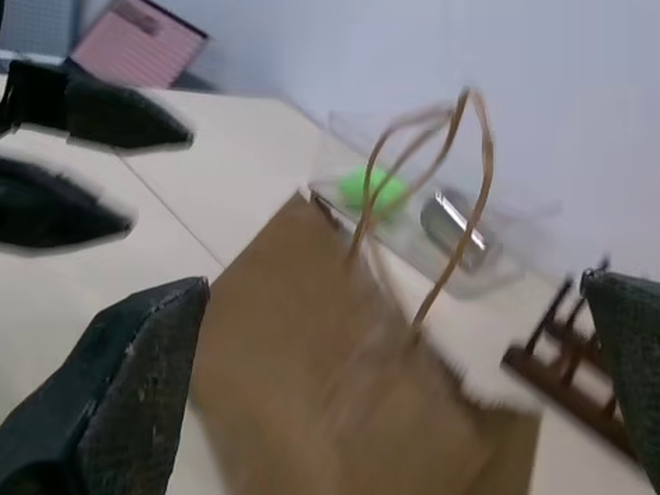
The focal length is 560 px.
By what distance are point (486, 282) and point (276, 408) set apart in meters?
0.384

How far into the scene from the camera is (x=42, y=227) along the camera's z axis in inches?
5.98

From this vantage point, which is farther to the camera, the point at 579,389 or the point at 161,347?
the point at 579,389

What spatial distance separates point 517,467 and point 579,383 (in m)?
0.315

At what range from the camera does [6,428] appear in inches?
2.44

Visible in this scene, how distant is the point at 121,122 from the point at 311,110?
27.03 inches

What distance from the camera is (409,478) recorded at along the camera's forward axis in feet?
0.661

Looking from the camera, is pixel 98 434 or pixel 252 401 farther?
pixel 252 401

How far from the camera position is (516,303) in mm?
577

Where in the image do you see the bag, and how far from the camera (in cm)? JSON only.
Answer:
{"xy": [360, 455], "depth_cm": 22.3}

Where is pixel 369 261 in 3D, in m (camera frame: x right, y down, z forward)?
(0.019, 0.007, 0.267)

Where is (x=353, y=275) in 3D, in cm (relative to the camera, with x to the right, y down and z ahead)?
(1.2, 1.4, 26.7)

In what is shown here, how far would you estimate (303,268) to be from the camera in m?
0.291

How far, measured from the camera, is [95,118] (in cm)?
22.2

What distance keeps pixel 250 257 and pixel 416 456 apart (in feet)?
0.526

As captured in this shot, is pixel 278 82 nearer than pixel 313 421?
No

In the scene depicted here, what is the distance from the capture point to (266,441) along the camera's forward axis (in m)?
0.263

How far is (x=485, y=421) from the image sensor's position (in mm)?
188
